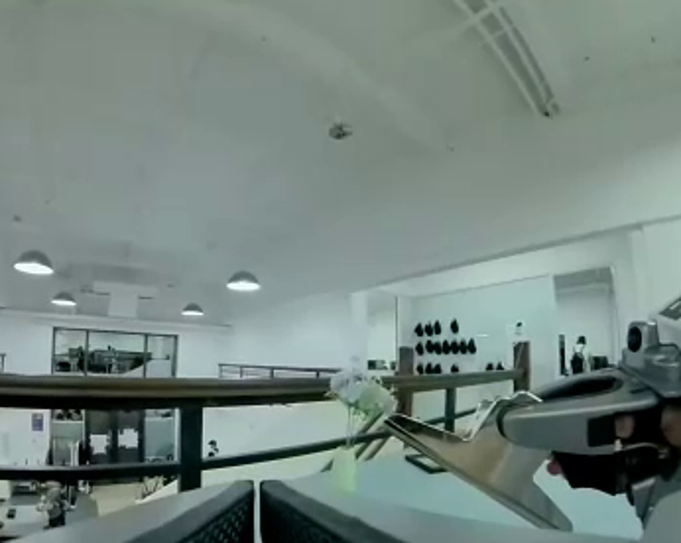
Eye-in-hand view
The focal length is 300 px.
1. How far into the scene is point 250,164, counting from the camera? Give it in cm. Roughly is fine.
324
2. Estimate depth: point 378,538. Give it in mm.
56
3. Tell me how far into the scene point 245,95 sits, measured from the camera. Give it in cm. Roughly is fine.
250
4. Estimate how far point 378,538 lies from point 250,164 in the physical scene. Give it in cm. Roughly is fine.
357
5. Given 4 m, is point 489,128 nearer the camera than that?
Yes
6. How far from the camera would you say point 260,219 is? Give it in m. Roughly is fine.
4.13
